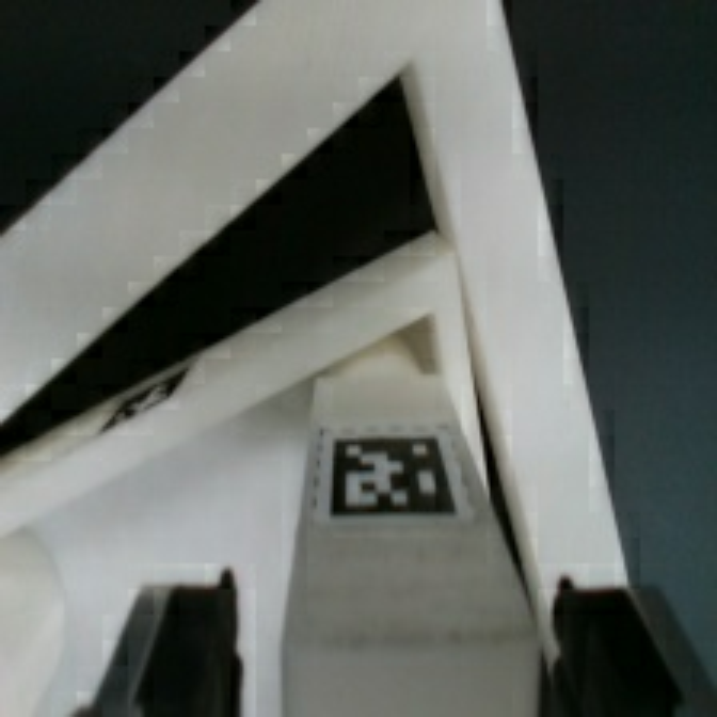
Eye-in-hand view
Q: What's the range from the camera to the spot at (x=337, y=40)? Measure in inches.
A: 4.2 in
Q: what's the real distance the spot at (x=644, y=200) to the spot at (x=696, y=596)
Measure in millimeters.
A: 74 mm
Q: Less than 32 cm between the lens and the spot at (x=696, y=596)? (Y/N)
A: Y
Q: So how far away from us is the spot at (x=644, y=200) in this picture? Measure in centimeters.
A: 14.2 cm
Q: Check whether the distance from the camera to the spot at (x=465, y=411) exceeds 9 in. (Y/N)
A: N
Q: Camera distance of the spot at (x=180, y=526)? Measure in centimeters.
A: 14.8 cm
